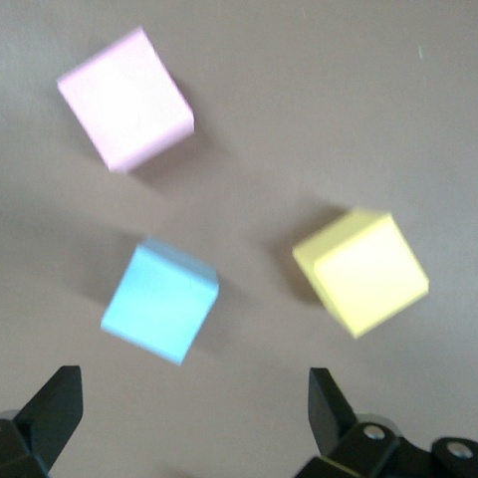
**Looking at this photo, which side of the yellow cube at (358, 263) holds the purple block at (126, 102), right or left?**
Left

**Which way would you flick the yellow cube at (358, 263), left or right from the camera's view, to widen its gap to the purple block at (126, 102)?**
Right

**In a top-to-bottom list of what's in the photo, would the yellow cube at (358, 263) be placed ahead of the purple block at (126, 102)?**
No

